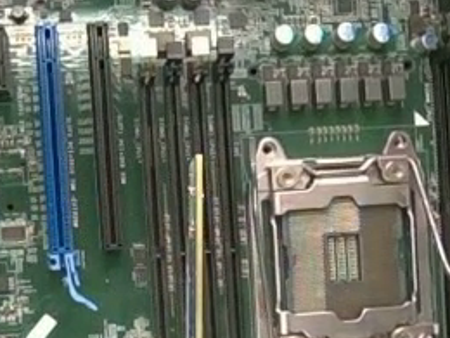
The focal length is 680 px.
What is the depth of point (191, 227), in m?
0.28
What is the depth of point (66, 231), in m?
0.27
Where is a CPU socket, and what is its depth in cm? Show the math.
Position in the image: (340, 229)
Opposite edges: (253, 263), (427, 251)
Size in the image = √((427 - 253)² + (263 - 251)²) = 174 px
Real size ≈ 7.6 cm
Distance = focal length × real size / size in the image = 680 × 7.6 / 174 = 29.7 cm
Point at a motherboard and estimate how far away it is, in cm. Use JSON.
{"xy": [56, 70], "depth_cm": 27.1}
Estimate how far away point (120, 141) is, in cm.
27.8
